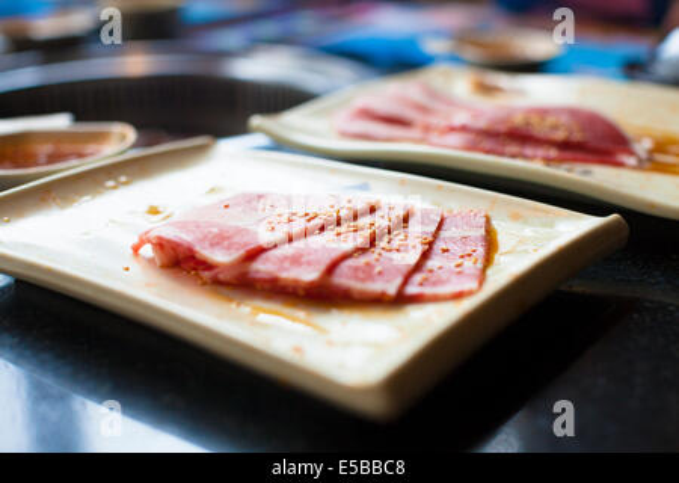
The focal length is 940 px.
The longest side of the raw sliced meat at column 329, row 245 is approximately twelve centimetres.
